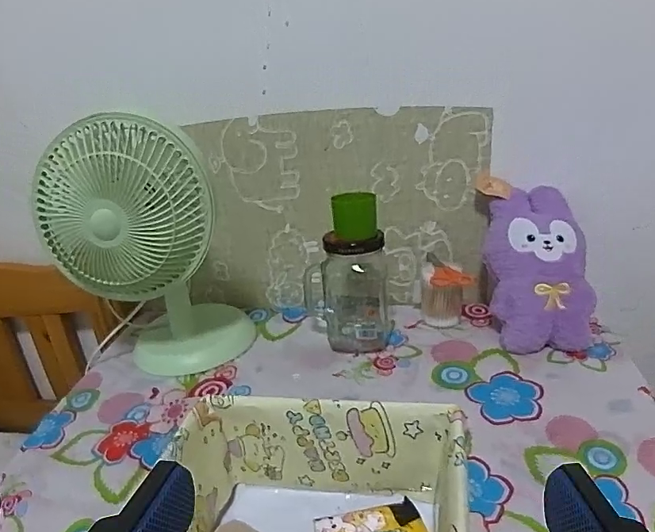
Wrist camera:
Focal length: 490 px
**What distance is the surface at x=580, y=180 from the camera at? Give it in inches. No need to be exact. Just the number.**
24

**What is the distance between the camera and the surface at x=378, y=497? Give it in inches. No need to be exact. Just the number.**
14

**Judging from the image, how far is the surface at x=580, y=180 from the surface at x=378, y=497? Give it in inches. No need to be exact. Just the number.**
20

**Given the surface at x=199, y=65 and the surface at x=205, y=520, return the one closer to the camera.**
surface at x=205, y=520

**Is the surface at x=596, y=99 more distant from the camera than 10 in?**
yes

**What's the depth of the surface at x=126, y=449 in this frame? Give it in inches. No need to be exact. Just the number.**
17

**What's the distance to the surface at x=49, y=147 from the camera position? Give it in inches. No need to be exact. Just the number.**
18

